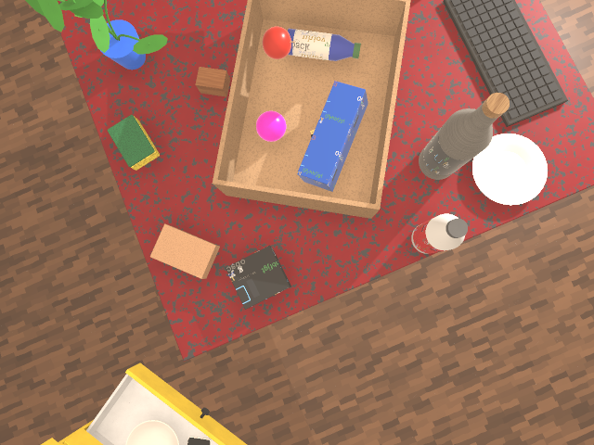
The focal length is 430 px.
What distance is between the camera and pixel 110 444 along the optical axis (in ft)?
4.584

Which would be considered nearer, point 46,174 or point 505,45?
point 505,45

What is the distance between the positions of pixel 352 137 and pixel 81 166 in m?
1.233

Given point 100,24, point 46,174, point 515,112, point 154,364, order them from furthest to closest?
point 46,174 > point 154,364 > point 515,112 > point 100,24

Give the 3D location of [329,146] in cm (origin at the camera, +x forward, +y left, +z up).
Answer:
(81.1, -6.2, 14.3)

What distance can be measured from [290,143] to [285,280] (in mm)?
284

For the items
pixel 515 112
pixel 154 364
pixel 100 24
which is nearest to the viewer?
pixel 100 24

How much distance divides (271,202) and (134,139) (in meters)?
0.308

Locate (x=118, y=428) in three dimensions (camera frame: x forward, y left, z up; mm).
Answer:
(1411, 583, -673)

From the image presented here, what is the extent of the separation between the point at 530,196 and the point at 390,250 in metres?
0.291

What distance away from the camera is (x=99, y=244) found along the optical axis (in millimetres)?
1615

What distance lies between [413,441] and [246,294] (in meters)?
1.021

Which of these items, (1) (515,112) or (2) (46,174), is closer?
(1) (515,112)

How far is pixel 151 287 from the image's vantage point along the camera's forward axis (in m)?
1.585

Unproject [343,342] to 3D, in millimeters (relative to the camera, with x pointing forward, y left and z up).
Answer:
(1527, -165, -424)

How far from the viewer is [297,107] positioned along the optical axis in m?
0.905

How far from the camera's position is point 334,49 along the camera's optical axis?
2.846 ft

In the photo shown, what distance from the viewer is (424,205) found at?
86.9cm

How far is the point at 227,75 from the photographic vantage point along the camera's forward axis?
89.8cm

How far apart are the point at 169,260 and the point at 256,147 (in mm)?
287

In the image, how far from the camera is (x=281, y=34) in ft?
2.704

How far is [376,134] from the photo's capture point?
0.889 m
